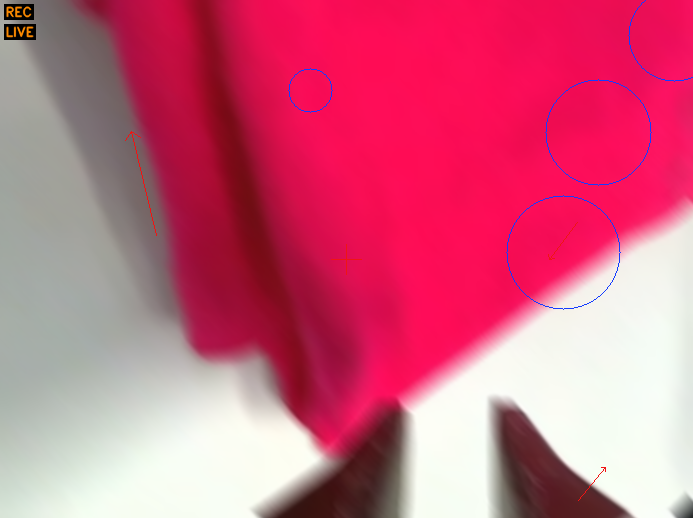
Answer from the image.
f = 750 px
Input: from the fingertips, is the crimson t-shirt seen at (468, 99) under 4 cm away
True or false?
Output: False.
